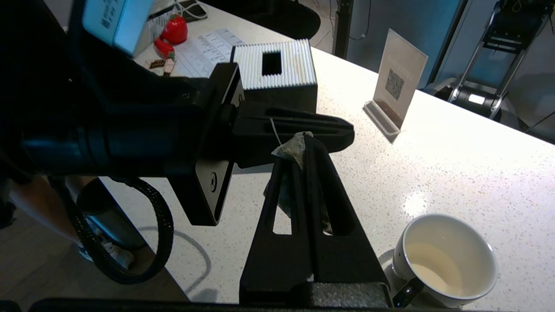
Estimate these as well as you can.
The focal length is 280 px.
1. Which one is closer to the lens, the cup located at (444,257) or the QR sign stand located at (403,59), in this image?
cup
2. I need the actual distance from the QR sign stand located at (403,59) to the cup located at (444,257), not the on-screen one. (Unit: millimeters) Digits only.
319
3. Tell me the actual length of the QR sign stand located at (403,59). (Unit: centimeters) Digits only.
16.6
